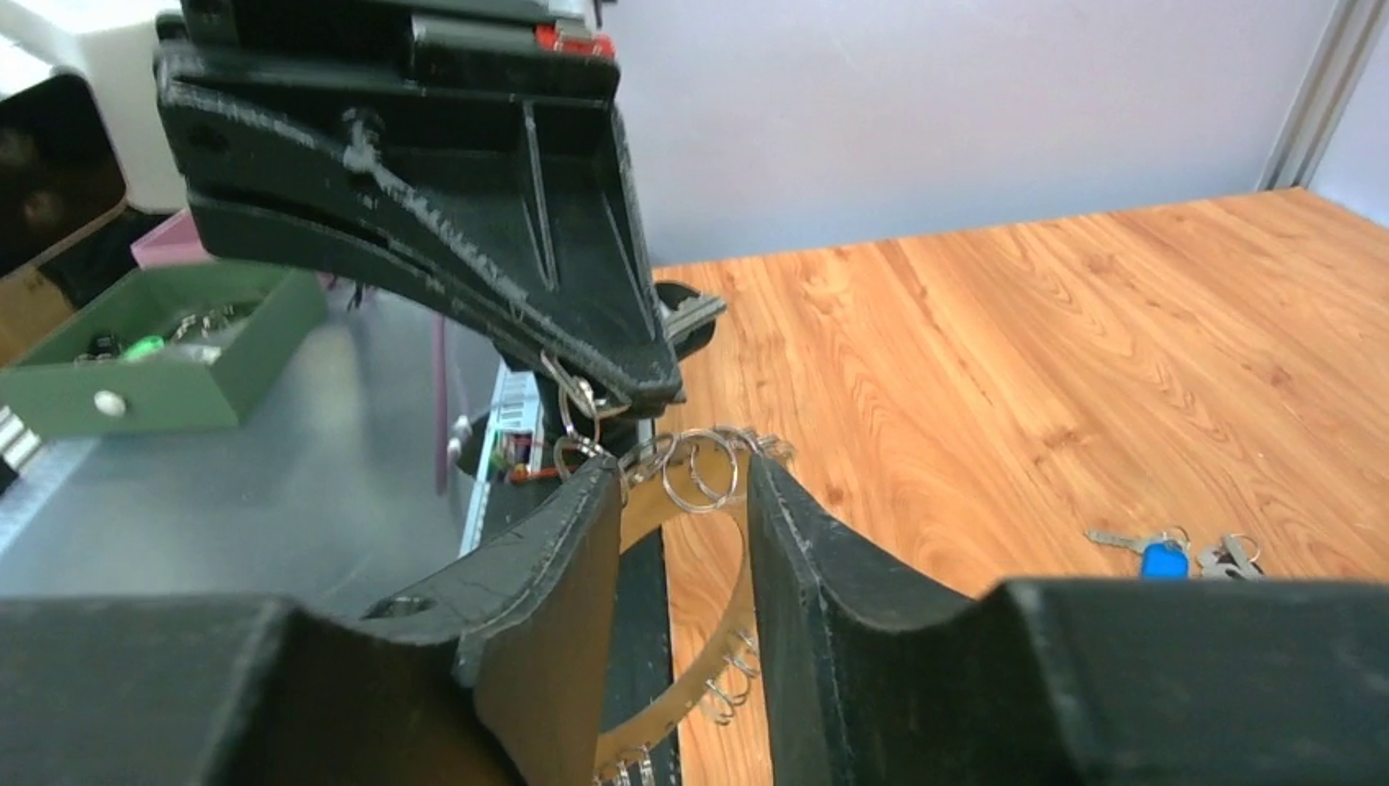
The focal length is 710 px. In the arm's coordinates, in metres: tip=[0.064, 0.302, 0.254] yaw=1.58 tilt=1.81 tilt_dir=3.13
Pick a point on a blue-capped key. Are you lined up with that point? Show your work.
Blue-capped key: at (1165, 552)
Where the gripper would land if lowered straight down: below the picture
Offset right in the picture ~ 0.260 m
Offset up in the picture ~ 0.155 m
Picture right, in the arm's axes = (cos(yaw), sin(yaw)) = (cos(1.58), sin(1.58)) = (-0.009, 1.000)
Picture up, in the arm's axes = (-sin(yaw), cos(yaw)) = (-1.000, -0.009)
Move = offset right * picture right + offset up * picture up = 0.260 * (-0.009, 1.000) + 0.155 * (-1.000, -0.009) = (-0.157, 0.259) m
New position = tip + move = (0.064, 0.302) + (-0.157, 0.259) = (-0.093, 0.561) m
Distance to move = sqrt((-0.157)**2 + 0.259**2) = 0.303 m
Lined up (within 0.02 m)? 0.303 >= 0.02, so no
